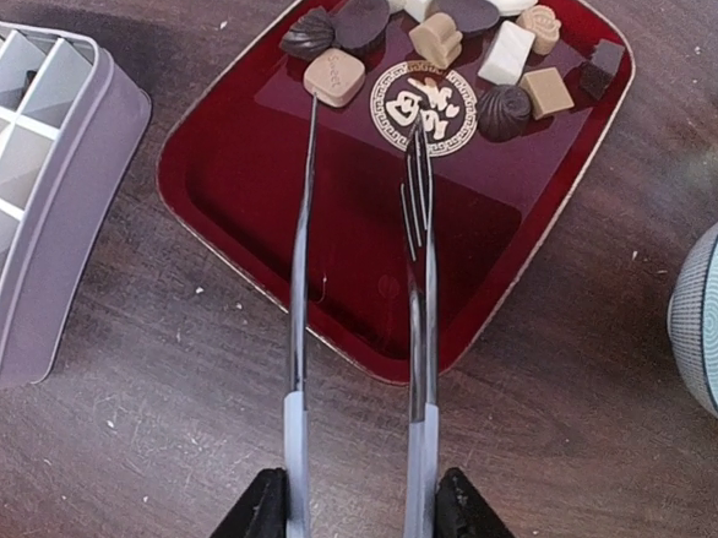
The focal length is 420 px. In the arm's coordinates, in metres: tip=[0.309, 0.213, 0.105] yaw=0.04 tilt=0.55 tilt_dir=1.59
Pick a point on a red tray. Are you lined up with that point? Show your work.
Red tray: at (232, 163)
Where the gripper would land: (358, 409)
Error right in the image ~ -0.059 m
Error up in the image ~ 0.118 m
Image right, in the arm's axes = (cos(yaw), sin(yaw)) = (cos(0.04), sin(0.04)) = (0.999, 0.040)
Image up, in the arm's axes = (-sin(yaw), cos(yaw)) = (-0.040, 0.999)
Move = error right * image right + error up * image up = -0.059 * (0.999, 0.040) + 0.118 * (-0.040, 0.999) = (-0.064, 0.116) m
Target = tip + move = (0.309, 0.213) + (-0.064, 0.116) = (0.245, 0.329) m
Length of the move = sqrt((-0.064)**2 + 0.116**2) = 0.132 m
Lined up (within 0.02 m)? 0.132 >= 0.02, so no
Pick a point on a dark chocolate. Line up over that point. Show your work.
Dark chocolate: at (504, 108)
Where the gripper would land: (358, 409)
Error right in the image ~ 0.073 m
Error up in the image ~ 0.138 m
Image right, in the arm's axes = (cos(yaw), sin(yaw)) = (cos(0.04), sin(0.04)) = (0.999, 0.040)
Image up, in the arm's axes = (-sin(yaw), cos(yaw)) = (-0.040, 0.999)
Move = error right * image right + error up * image up = 0.073 * (0.999, 0.040) + 0.138 * (-0.040, 0.999) = (0.067, 0.141) m
Target = tip + move = (0.309, 0.213) + (0.067, 0.141) = (0.376, 0.354) m
Length of the move = sqrt(0.067**2 + 0.141**2) = 0.156 m
Already lined up (within 0.02 m)? 0.156 >= 0.02, so no
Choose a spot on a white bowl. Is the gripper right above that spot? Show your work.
White bowl: at (703, 318)
Where the gripper would land: (358, 409)
Error right in the image ~ 0.147 m
Error up in the image ~ 0.033 m
Image right, in the arm's axes = (cos(yaw), sin(yaw)) = (cos(0.04), sin(0.04)) = (0.999, 0.040)
Image up, in the arm's axes = (-sin(yaw), cos(yaw)) = (-0.040, 0.999)
Move = error right * image right + error up * image up = 0.147 * (0.999, 0.040) + 0.033 * (-0.040, 0.999) = (0.146, 0.039) m
Target = tip + move = (0.309, 0.213) + (0.146, 0.039) = (0.455, 0.252) m
Length of the move = sqrt(0.146**2 + 0.039**2) = 0.151 m
Lined up (within 0.02 m)? 0.151 >= 0.02, so no
